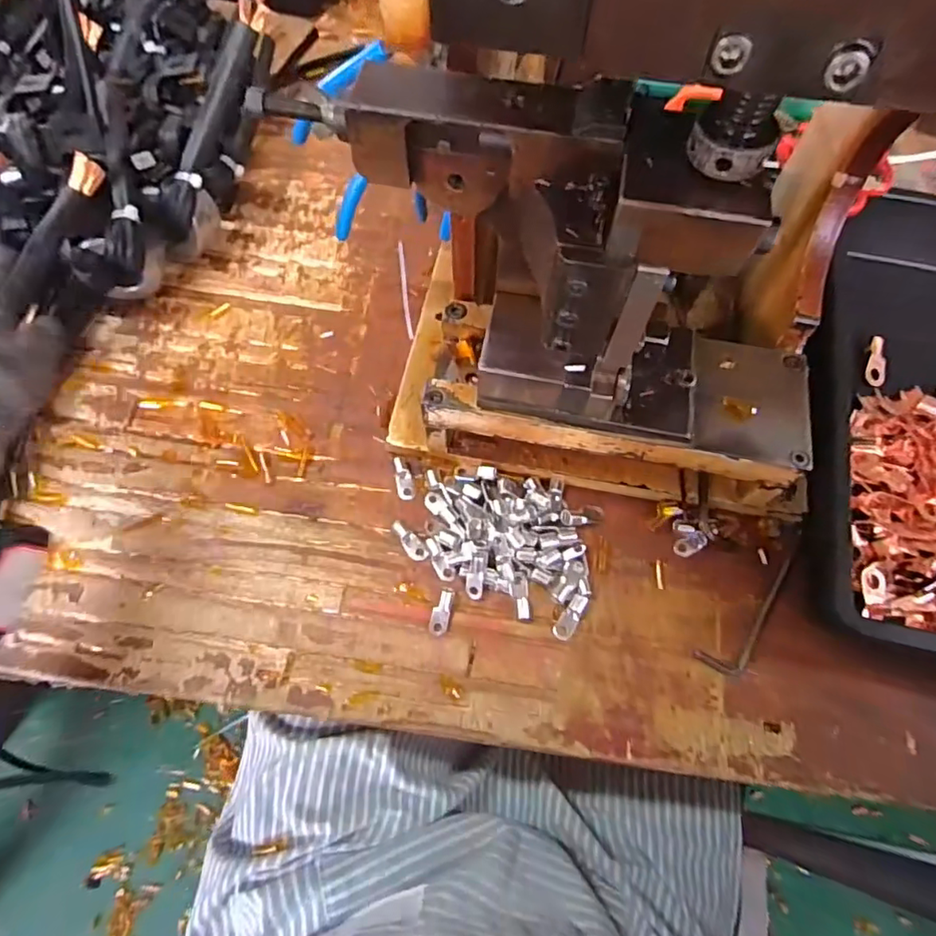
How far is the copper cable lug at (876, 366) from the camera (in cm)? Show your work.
Edge pixels: (878, 335), (873, 388)
Actual size ≈ 4.3 cm
Apparent size = √((878 - 873)² + (388 - 335)²) = 53 px
Focal length ≈ 570 px
Distance = focal length × actual size / apparent size = 570 × 4.3 / 53 = 46.2 cm
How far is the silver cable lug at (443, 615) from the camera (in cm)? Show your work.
Edge pixels: (448, 588), (435, 635)
Actual size ≈ 3.3 cm
Apparent size = √((448 - 435)² + (635 - 588)²) = 49 px
Distance = focal length × actual size / apparent size = 570 × 3.3 / 49 = 38.4 cm
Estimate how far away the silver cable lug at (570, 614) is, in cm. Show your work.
Edge pixels: (585, 594), (558, 640)
Actual size ≈ 3.6 cm
Apparent size = √((585 - 558)² + (640 - 594)²) = 53 px
Distance = focal length × actual size / apparent size = 570 × 3.6 / 53 = 38.7 cm
